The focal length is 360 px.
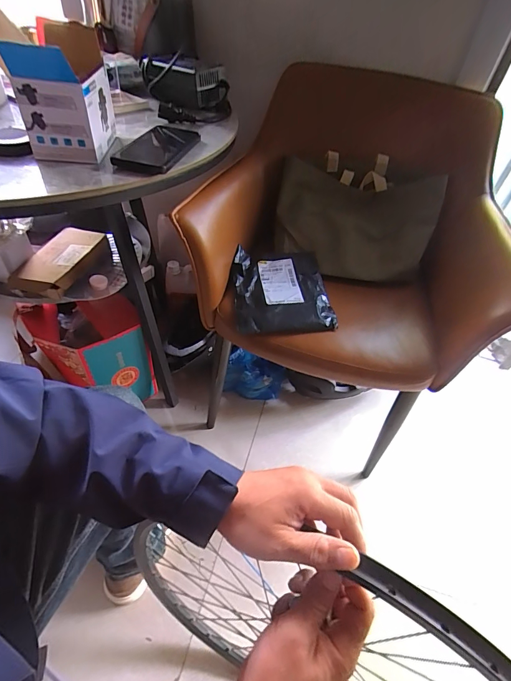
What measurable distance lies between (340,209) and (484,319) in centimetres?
37.0

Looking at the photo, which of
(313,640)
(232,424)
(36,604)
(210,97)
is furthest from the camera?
(232,424)

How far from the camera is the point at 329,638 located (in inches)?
12.22

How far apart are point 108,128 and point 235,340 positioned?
0.39 m

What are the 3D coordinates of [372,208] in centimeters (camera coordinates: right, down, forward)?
(25.6, -28.8, 77.9)

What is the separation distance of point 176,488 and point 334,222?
64.7 cm

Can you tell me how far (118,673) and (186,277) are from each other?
94.6 cm

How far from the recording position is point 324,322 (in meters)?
0.67

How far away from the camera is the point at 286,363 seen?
26.73 inches

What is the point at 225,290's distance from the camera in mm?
716

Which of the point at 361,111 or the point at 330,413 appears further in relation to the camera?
the point at 330,413

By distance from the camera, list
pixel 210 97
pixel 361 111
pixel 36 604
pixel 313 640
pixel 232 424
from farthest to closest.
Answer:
pixel 232 424
pixel 361 111
pixel 210 97
pixel 36 604
pixel 313 640

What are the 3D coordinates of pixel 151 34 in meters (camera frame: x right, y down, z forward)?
(-0.210, -0.615, 0.717)

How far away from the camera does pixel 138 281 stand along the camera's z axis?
2.683 ft

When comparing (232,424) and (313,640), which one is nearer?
(313,640)

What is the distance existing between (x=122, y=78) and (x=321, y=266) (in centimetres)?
53.2

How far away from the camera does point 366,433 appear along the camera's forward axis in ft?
3.33

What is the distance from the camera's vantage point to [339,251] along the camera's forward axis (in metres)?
0.78

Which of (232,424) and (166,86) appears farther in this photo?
(232,424)

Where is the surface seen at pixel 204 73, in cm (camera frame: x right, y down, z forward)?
(-8.3, -43.6, 58.1)

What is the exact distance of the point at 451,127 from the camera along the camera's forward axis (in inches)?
27.47

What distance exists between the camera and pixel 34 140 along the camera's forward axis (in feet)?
1.48

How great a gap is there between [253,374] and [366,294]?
397mm
